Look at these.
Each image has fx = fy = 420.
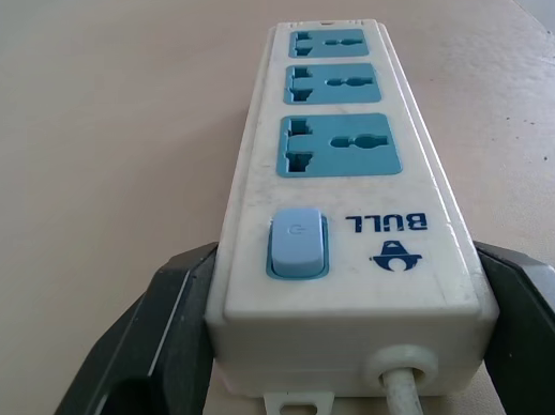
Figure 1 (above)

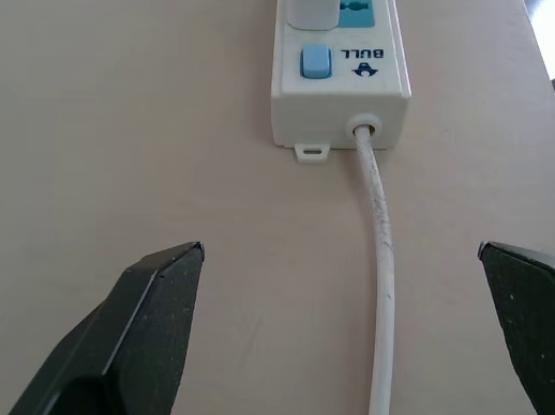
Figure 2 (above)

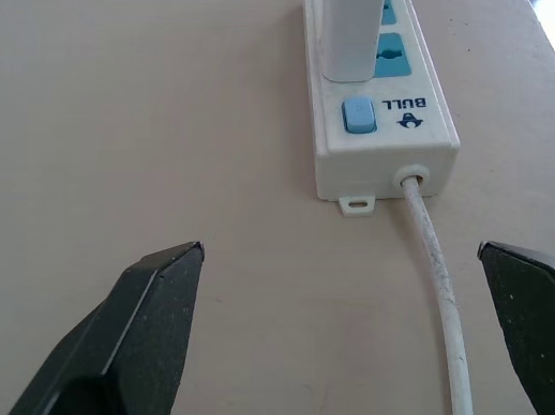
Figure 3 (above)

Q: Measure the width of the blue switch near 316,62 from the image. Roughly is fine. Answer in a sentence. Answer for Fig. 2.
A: It measures about 13 millimetres.
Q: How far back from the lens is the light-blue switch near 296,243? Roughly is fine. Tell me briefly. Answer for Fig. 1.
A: 86 millimetres, roughly.
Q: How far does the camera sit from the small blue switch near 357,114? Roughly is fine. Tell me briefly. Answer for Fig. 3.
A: Somewhere near 168 millimetres.
